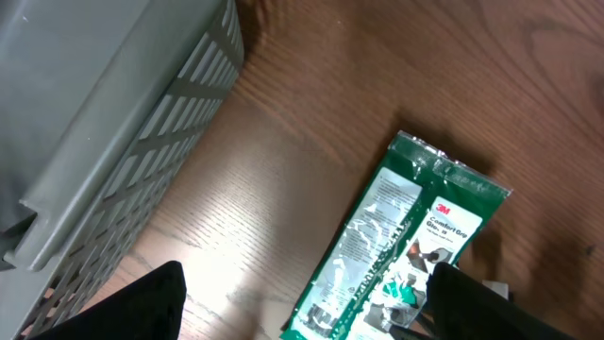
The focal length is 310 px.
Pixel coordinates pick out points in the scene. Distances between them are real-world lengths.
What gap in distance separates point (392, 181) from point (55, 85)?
0.397 metres

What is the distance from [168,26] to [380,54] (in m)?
0.297

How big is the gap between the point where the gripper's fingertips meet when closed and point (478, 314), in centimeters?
4.8

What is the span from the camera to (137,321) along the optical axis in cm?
7.3

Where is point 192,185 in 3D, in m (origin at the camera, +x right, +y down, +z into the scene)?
(-0.138, 0.019, 0.377)

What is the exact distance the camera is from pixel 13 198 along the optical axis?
36.0cm

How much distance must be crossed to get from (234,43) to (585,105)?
421mm

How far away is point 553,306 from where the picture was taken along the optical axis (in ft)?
1.348

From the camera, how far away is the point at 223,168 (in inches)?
14.75

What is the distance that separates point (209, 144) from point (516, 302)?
0.455m

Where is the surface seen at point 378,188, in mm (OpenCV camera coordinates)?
(86, 21, 352)

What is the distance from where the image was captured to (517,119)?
37.3 cm

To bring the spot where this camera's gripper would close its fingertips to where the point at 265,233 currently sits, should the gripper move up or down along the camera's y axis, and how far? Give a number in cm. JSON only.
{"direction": "down", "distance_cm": 4.6}

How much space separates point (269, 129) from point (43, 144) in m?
0.262

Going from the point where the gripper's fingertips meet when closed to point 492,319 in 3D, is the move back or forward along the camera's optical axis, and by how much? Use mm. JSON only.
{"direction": "back", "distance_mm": 31}

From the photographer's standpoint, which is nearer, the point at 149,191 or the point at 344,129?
the point at 149,191

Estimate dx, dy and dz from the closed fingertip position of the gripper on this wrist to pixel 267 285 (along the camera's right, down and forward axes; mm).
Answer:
(-47, 117, 304)

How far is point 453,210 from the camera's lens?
34.4 cm

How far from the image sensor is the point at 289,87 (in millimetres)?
362

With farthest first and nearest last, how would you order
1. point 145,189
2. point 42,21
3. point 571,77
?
point 571,77, point 42,21, point 145,189

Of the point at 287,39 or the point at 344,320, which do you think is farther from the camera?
the point at 344,320

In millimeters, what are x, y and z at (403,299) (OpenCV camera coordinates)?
(121, 158, 373)

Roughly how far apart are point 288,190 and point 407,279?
181mm

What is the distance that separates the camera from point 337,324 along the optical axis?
1.270 ft

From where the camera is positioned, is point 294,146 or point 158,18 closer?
point 158,18

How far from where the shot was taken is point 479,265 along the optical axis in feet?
1.313

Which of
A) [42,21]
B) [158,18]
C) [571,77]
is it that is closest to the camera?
[158,18]
